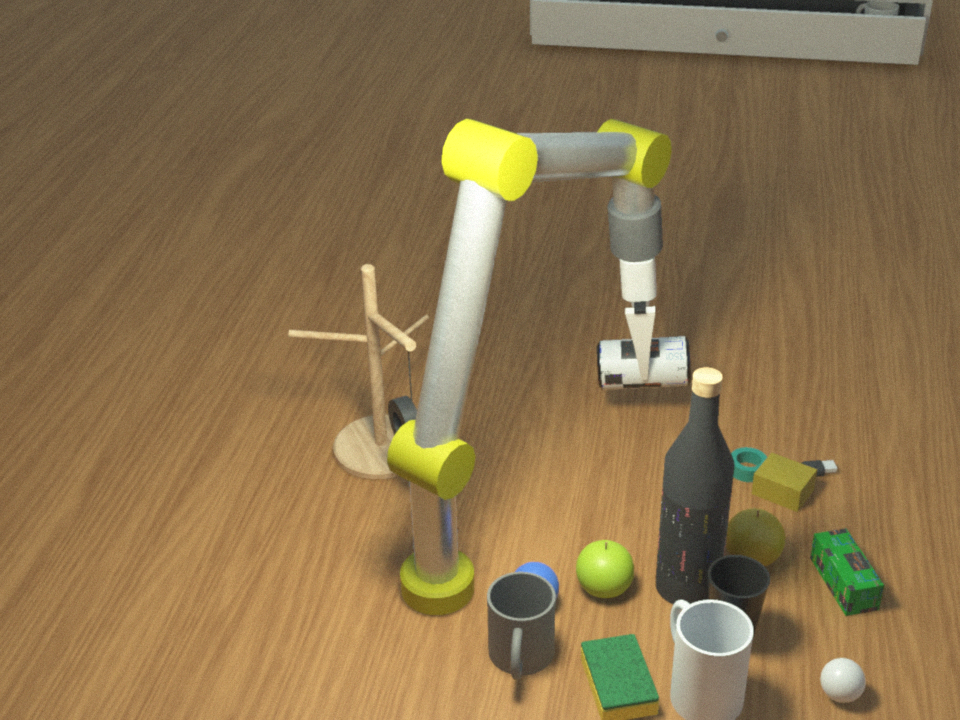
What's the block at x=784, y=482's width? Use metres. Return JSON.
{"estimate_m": 0.07}
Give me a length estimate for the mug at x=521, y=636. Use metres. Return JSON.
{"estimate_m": 0.11}
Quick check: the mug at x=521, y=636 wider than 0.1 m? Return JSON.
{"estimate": false}
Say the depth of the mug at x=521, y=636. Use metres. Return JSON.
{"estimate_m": 1.40}
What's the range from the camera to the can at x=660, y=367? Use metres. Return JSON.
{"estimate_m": 1.75}
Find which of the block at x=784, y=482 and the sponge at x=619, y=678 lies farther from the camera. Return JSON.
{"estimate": "block"}
